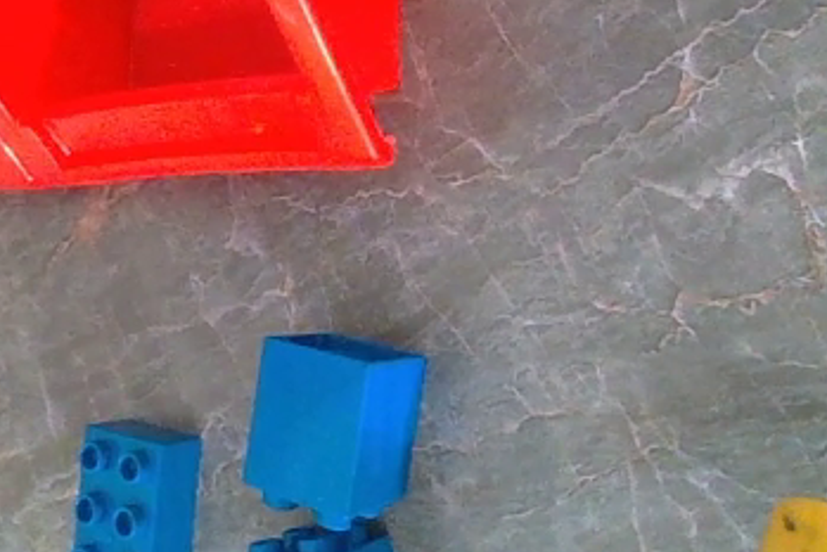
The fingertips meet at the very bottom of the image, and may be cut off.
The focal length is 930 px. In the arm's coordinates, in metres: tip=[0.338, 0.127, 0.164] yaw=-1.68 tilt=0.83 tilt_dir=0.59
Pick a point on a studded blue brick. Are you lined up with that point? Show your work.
Studded blue brick: at (140, 470)
Going straight down, the gripper lands at: (661, 422)
Offset right in the image ≈ -0.139 m
Offset up in the image ≈ -0.019 m
Image right, in the arm's axes = (cos(yaw), sin(yaw)) = (cos(-1.68), sin(-1.68)) = (-0.109, -0.994)
Image up, in the arm's axes = (-sin(yaw), cos(yaw)) = (0.994, -0.109)
Move = offset right × image right + offset up × image up = -0.139 × (-0.109, -0.994) + (-0.019) × (0.994, -0.109) = (-0.004, 0.140) m
Target = tip + move = (0.338, 0.127) + (-0.004, 0.140) = (0.334, 0.267) m
Distance to move = √((-0.004)² + 0.140²) = 0.140 m
Lined up (within 0.02 m)? 0.140 ≥ 0.02, so no
